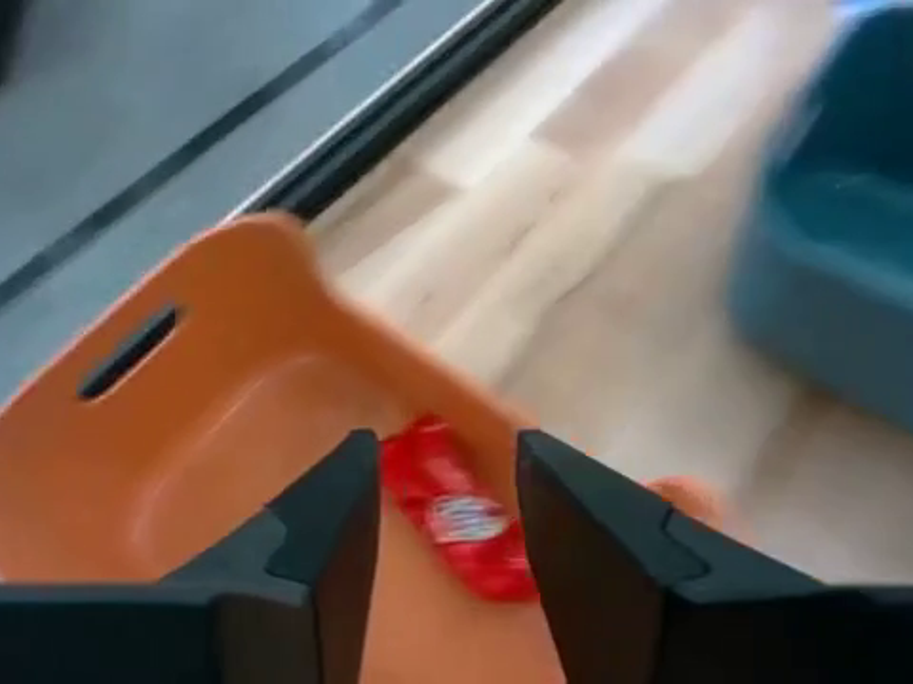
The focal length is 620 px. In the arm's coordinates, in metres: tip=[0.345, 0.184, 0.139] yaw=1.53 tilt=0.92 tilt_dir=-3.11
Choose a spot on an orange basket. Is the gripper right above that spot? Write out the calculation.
Orange basket: at (143, 447)
Where the gripper would land: (458, 598)
Offset right in the image ≈ -0.119 m
Offset up in the image ≈ 0.054 m
Image right, in the arm's axes = (cos(yaw), sin(yaw)) = (cos(1.53), sin(1.53)) = (0.041, 0.999)
Image up, in the arm's axes = (-sin(yaw), cos(yaw)) = (-0.999, 0.041)
Move = offset right * image right + offset up * image up = -0.119 * (0.041, 0.999) + 0.054 * (-0.999, 0.041) = (-0.059, -0.117) m
New position = tip + move = (0.345, 0.184) + (-0.059, -0.117) = (0.286, 0.067) m
Length of the move = sqrt((-0.059)^2 + (-0.117)^2) = 0.131 m
Lined up (within 0.02 m)? 0.131 >= 0.02, so no
